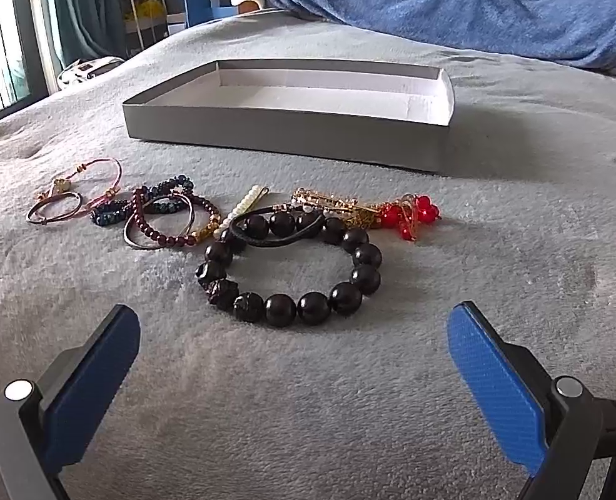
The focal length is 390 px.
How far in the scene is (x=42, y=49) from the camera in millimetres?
1539

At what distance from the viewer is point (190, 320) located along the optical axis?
16.4cm

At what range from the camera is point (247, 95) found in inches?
16.78

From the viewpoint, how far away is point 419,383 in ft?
0.44

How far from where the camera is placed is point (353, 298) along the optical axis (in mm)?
166

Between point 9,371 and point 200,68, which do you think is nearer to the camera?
point 9,371

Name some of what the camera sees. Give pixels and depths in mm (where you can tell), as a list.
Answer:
- empty grey box lid [282,127]: 279 mm
- red bead ornament [409,215]: 215 mm
- black bead bracelet [295,269]

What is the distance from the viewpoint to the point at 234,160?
290 millimetres

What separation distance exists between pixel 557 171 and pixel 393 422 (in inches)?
10.16

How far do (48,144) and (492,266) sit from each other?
0.45 meters

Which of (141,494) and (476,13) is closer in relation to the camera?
(141,494)

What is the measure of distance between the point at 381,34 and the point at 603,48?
0.58 m

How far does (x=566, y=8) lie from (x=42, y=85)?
244.2cm

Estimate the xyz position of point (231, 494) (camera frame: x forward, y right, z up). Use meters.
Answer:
(0.102, -0.023, -0.078)

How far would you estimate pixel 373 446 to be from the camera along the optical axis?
116 mm

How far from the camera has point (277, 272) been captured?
19.1cm

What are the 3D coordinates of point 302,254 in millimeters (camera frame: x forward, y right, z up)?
(201, -3, -2)

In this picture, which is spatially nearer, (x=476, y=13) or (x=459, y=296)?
(x=459, y=296)
